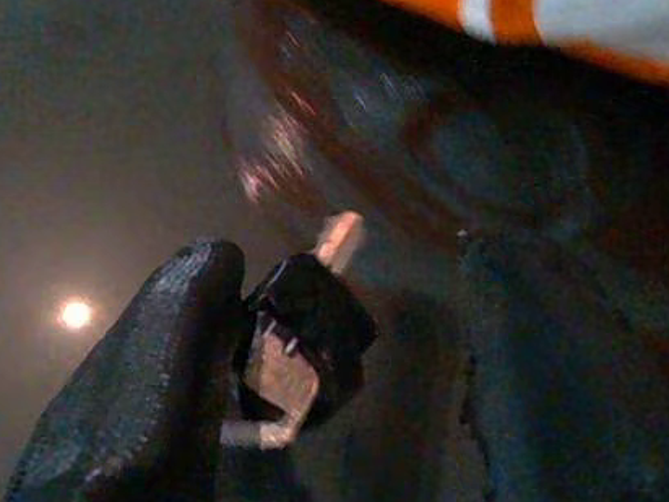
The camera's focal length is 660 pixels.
Depth to the point at (270, 354), please.
9.9 cm
Check whether the distance from the camera to the small black key at (297, 341) is below 7 cm. Answer yes or no.
No
Give me the range from the camera to the point at (116, 458).
6.0 cm
How far from the camera would you say the point at (574, 327) is?
7.2 cm
Please report the distance between the lens and the point at (523, 463).
7.5 cm
Say which is more distant from the camera: the point at (502, 478) or the point at (434, 4).
The point at (434, 4)
At what distance from the camera does the point at (304, 289) appear?
10.4 cm
For the log: distance between the point at (116, 458) and the small black key at (297, 341)?
4.3 cm
